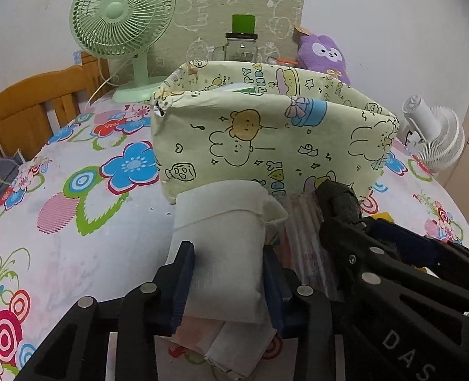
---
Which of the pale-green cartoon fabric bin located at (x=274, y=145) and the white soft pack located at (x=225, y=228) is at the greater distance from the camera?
The pale-green cartoon fabric bin
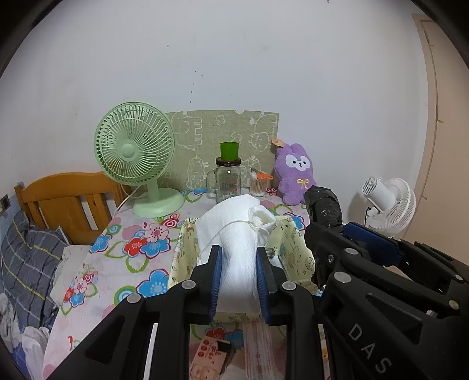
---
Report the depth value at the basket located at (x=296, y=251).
27.3 cm
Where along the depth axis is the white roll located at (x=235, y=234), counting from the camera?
11.6 cm
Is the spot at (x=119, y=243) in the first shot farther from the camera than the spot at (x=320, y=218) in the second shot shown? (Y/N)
Y
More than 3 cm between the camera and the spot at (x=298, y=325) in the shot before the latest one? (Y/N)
Y
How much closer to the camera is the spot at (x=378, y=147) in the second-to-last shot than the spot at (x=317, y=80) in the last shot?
35.0 cm
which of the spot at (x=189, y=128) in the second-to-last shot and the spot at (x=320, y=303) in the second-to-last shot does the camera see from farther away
The spot at (x=189, y=128) in the second-to-last shot
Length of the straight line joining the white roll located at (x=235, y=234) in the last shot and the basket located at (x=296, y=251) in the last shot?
19.3 cm
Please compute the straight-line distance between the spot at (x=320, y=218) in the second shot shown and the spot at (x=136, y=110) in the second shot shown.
40.1 cm
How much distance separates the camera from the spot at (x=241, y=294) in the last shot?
9.5 cm
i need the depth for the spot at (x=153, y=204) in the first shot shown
18.2 cm
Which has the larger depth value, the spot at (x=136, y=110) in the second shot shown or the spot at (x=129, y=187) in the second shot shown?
The spot at (x=129, y=187) in the second shot shown
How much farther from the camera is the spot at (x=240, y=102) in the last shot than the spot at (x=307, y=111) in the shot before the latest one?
40.3 cm
